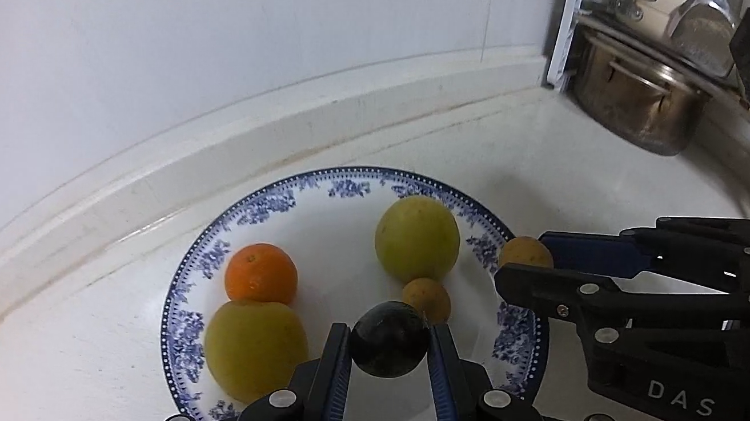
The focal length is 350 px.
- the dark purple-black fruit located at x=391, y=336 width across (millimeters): 27
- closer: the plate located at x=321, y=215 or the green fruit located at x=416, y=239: green fruit
